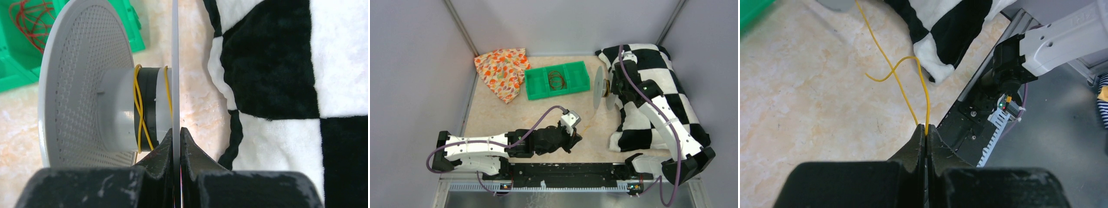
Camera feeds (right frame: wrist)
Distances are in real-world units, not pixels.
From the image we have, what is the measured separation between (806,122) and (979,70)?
397 millimetres

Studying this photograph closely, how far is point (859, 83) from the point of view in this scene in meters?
0.387

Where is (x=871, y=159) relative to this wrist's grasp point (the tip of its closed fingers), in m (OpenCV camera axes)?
(-0.105, 0.086, 0.204)

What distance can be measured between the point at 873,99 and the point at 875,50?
11.6cm

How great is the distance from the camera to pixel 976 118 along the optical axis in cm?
42.2

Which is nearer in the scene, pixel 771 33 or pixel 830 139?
pixel 830 139

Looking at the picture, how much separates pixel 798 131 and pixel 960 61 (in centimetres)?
35.1

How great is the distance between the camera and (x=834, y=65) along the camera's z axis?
1.260 ft

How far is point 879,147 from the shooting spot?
363mm

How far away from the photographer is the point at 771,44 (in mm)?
362

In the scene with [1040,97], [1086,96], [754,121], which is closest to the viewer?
[754,121]

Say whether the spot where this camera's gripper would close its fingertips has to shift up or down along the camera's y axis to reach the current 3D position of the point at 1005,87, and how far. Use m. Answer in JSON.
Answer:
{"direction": "up", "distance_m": 0.050}

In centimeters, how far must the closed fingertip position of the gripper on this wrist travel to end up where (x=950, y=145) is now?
26.2

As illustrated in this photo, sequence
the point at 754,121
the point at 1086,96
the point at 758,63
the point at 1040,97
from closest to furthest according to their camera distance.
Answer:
the point at 754,121 → the point at 758,63 → the point at 1040,97 → the point at 1086,96

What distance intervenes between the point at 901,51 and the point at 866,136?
0.206 meters

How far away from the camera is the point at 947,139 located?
39.9 centimetres

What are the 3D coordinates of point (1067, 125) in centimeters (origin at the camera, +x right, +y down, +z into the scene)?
(37.6, 5.7, 49.7)

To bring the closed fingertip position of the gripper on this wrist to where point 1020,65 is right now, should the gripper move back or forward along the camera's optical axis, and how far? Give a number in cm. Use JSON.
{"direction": "forward", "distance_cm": 15.8}

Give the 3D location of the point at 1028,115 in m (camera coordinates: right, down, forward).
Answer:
(0.257, 0.028, 0.472)

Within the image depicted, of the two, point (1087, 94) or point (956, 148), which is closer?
point (956, 148)

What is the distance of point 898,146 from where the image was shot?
14.66 inches

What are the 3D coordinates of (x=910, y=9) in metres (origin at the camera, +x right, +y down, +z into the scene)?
(-0.036, -0.209, 0.412)

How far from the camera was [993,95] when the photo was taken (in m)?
0.420

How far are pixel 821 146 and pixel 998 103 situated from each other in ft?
1.298

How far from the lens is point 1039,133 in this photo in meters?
0.466

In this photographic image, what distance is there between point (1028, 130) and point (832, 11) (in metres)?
0.539

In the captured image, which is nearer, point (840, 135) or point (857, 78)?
point (840, 135)
